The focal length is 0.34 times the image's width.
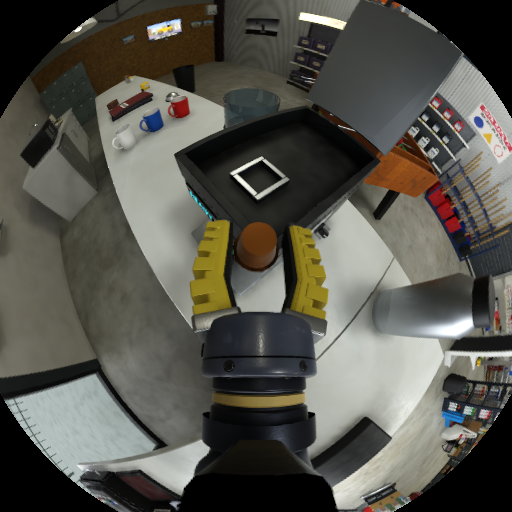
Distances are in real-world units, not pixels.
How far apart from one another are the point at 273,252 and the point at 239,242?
0.027m

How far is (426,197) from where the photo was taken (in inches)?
73.00

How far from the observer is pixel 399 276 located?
0.448 m

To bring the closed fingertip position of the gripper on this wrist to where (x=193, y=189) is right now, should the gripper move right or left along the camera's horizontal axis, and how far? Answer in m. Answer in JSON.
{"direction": "left", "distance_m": 0.099}

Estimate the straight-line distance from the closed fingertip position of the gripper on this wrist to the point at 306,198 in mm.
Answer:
156

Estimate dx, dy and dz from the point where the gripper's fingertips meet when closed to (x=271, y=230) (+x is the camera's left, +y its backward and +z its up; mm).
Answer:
(-9, -6, 11)

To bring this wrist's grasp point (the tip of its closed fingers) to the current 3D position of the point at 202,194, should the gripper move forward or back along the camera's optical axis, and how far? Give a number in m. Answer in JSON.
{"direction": "forward", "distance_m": 0.094}

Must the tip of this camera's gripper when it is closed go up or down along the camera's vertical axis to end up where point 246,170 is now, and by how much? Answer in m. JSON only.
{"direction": "up", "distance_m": 0.118}

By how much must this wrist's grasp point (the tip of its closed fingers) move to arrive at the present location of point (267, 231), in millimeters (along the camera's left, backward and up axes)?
(-6, -6, 10)

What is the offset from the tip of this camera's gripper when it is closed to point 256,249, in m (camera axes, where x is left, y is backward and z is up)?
(0.002, -0.001, -0.003)

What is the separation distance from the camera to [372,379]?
1.155ft

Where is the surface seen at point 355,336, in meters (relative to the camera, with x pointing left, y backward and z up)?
(-0.271, -0.389, -0.219)

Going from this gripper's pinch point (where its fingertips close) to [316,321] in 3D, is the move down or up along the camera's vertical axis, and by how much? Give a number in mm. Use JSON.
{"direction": "down", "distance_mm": 37}

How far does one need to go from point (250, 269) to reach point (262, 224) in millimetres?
40

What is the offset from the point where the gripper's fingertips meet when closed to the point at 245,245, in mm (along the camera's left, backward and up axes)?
(9, -2, 0)

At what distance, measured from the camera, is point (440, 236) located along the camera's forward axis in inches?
67.63

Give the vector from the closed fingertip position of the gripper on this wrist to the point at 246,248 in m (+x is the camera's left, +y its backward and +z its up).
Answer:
(0.009, -0.001, -0.002)

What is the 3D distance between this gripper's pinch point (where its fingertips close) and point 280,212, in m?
0.121

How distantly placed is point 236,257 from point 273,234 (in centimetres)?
3.9

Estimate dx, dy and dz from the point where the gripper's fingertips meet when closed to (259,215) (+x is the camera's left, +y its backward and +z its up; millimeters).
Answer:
(-3, -102, 45)
